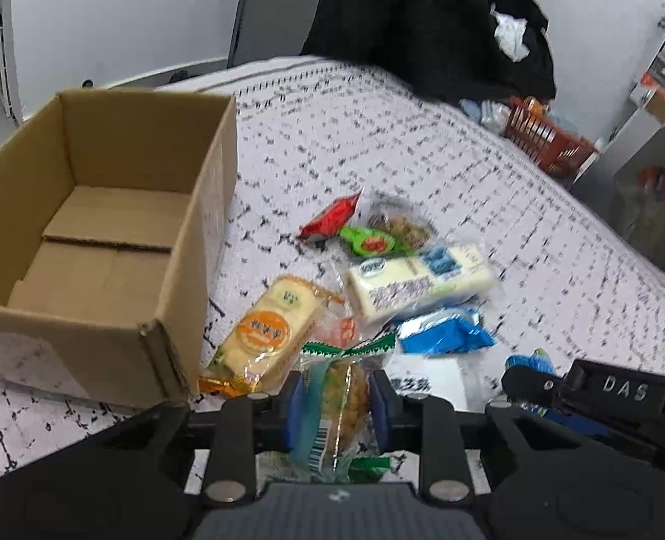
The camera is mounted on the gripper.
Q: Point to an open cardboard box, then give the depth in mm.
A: (86, 234), 238 millimeters
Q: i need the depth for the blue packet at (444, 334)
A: about 237 millimeters
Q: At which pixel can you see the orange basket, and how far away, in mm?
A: (547, 144), 486 millimeters
